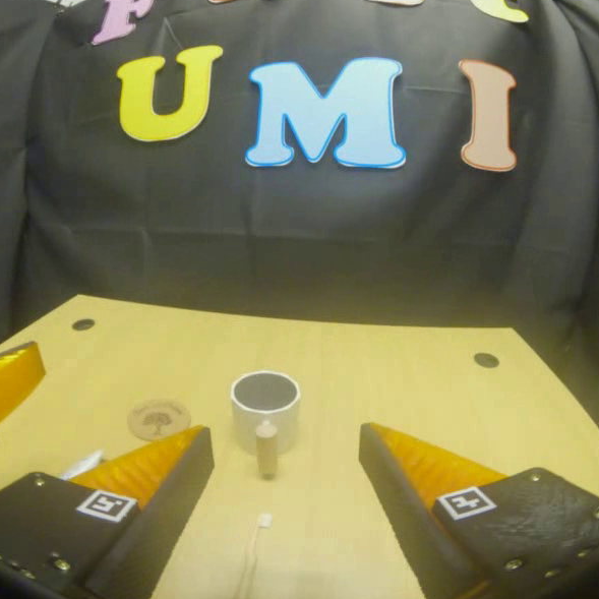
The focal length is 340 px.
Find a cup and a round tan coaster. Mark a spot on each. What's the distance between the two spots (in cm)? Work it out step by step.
Cup: at (263, 390), depth ≈ 37.1 cm
Round tan coaster: at (160, 418), depth ≈ 38.1 cm
Gap across the image ≈ 14.4 cm
Depth gap = 38.1 - 37.1 = 1.0 cm
Straight-line distance = sqrt(gap across the image^2 + depth gap^2) = sqrt(14.4^2 + 1.0^2) = 14.4 cm
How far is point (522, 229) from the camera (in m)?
0.588
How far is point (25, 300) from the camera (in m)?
0.809
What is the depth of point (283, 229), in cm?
69.9
